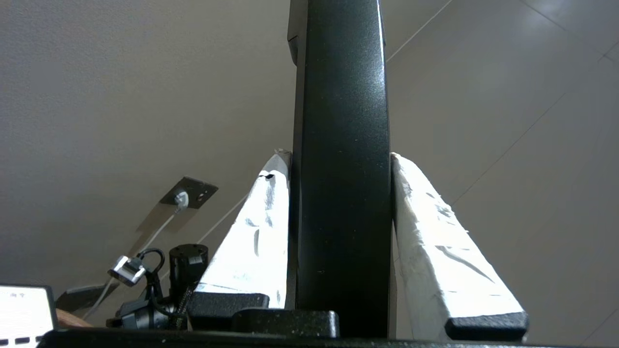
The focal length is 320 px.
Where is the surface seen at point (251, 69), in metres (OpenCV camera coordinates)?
(-0.124, -0.222, 0.650)

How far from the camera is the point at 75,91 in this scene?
409 millimetres

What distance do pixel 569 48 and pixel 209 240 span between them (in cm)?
130.0

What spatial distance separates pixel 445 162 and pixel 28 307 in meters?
0.996

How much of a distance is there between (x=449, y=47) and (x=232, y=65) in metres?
0.767

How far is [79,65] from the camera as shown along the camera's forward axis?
0.391 meters

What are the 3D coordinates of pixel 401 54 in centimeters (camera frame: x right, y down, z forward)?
(29.7, -41.1, 105.9)

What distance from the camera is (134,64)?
0.447 meters

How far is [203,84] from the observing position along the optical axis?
1.899 ft

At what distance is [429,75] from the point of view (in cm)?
103.1

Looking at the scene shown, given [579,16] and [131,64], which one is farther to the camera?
[579,16]

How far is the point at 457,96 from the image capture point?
3.293ft

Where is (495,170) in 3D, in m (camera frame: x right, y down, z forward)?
(0.551, -0.022, 0.952)

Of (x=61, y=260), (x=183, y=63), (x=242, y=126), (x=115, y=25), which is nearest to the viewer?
(x=115, y=25)

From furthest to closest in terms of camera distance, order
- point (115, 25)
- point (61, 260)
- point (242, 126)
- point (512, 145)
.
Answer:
point (512, 145), point (242, 126), point (61, 260), point (115, 25)

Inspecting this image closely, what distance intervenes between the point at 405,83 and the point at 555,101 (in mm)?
437

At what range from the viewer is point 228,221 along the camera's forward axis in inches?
44.16

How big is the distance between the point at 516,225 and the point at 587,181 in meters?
0.228

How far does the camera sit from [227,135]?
0.757 meters

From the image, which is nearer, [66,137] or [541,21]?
[66,137]

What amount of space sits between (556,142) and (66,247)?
1.250 meters

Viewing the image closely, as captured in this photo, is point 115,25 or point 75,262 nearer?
point 115,25

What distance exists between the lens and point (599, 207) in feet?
2.906
